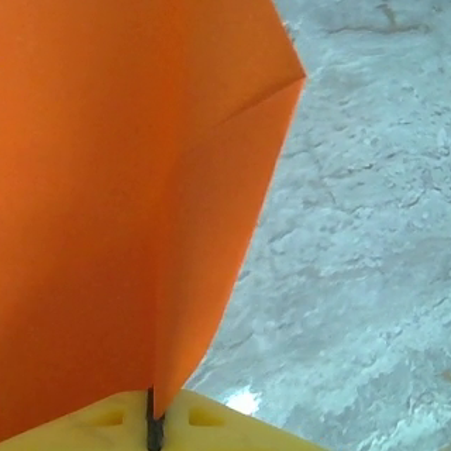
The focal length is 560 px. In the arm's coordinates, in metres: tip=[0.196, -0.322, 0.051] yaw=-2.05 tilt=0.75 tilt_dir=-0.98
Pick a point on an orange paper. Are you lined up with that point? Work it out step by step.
Orange paper: pixel (9, 93)
Going straight down, the gripper lands at: (93, 400)
Offset right in the image ≈ -0.024 m
Offset up in the image ≈ 0.063 m
Image right, in the arm's axes = (cos(yaw), sin(yaw)) = (cos(-2.05), sin(-2.05)) = (-0.461, -0.887)
Image up, in the arm's axes = (-sin(yaw), cos(yaw)) = (0.887, -0.461)
Move = offset right × image right + offset up × image up = -0.024 × (-0.461, -0.887) + 0.063 × (0.887, -0.461) = (0.067, -0.008) m
Goal = tip + move = (0.196, -0.322) + (0.067, -0.008) = (0.263, -0.330) m
Distance to move = √(0.067² + (-0.008)²) = 0.067 m
Lined up (within 0.02 m)? 0.067 ≥ 0.02, so no
